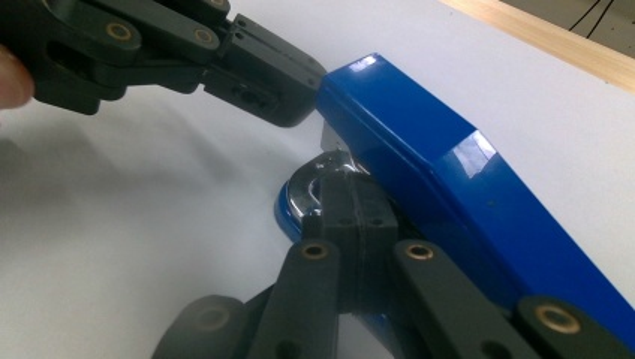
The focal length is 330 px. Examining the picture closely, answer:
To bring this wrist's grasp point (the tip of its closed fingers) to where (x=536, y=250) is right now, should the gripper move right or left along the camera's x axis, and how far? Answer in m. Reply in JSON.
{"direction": "right", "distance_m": 0.043}

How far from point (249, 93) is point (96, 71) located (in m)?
0.04

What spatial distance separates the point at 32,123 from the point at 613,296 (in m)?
0.22

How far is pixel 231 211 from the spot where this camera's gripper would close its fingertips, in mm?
48

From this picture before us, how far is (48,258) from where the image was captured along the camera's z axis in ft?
0.38

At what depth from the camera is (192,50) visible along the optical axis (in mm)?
88

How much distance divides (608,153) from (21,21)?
0.23 meters

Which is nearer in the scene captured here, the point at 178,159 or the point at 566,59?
the point at 178,159

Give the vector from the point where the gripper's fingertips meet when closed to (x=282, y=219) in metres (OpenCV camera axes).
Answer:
(-0.022, 0.009, 0.013)

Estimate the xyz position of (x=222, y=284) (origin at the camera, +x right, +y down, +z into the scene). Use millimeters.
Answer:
(-33, 37, 114)

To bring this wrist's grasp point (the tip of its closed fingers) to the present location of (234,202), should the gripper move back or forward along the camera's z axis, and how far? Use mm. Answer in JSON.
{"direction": "forward", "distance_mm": 22}

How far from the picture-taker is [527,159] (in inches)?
6.26

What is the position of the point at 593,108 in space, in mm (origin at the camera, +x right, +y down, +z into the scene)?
(159, -41, 185)

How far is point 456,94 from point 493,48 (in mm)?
65

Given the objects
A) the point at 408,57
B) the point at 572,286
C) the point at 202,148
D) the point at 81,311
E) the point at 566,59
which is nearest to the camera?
the point at 572,286

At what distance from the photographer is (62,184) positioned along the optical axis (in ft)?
0.44

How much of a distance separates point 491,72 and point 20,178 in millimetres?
252

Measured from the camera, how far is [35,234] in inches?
4.76

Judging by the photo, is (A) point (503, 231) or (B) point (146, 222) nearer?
(A) point (503, 231)

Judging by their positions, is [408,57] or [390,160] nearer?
[390,160]

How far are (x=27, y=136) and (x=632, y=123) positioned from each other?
0.31 m

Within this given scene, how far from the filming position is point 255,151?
15.1cm

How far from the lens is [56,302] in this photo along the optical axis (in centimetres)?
10.7

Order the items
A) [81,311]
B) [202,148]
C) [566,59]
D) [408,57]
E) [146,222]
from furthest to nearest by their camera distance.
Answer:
[566,59]
[408,57]
[202,148]
[146,222]
[81,311]

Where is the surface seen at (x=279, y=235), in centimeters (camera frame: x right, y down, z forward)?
(-1.5, 2.2, 12.6)

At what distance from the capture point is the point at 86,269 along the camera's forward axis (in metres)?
0.11

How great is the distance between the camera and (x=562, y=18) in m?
1.01
